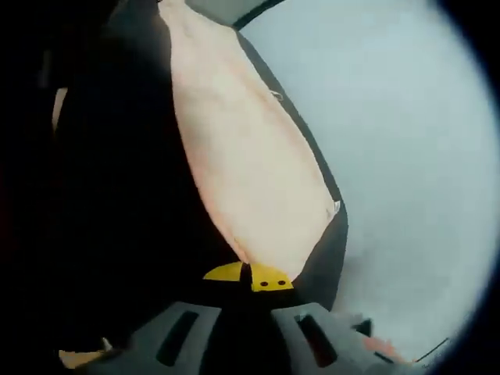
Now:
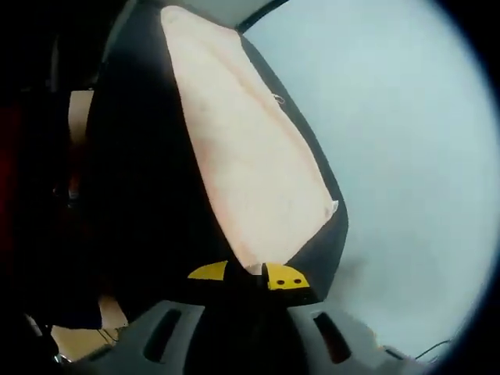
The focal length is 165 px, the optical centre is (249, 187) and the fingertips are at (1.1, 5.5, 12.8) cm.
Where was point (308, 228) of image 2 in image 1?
[311, 231]
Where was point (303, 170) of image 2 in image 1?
[303, 171]
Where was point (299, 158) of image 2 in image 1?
[299, 158]
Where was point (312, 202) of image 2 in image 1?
[313, 205]
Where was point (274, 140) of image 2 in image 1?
[275, 139]
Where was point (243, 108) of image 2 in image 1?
[241, 105]
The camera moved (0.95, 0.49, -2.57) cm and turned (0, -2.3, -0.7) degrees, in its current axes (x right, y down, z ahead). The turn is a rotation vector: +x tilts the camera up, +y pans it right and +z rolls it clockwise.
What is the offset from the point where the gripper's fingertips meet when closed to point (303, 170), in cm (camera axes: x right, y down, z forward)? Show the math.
Match in image 1: (303, 171)
Lens distortion: small
With the camera's turn undone = (303, 171) rotated by (0, 2.3, 0.7) degrees = (311, 171)
Disparity in x = 311 - 303 = 8 px, too small to triangulate
Estimated depth: about 33.5 cm
Right of the camera: about 11.5 cm
Down from the camera: about -3.5 cm
From the fingertips = (right, down, depth) - fingertips = (11.5, -3.5, 33.5) - (1.1, 5.5, 12.8) = (10.4, -9.0, 20.7) cm
Between the fingers? no
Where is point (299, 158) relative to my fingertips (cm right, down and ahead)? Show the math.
Match in image 1: (299, 158)
Lens distortion: small
With the camera's turn undone = (299, 158) rotated by (0, 2.3, 0.7) degrees = (307, 158)
Disparity in x = 307 - 299 = 8 px, too small to triangulate
Estimated depth: about 34.6 cm
Right of the camera: about 11.0 cm
Down from the camera: about -6.4 cm
From the fingertips = (right, down, depth) - fingertips = (11.0, -6.4, 34.6) - (1.1, 5.5, 12.8) = (9.9, -11.9, 21.8) cm
Between the fingers? no
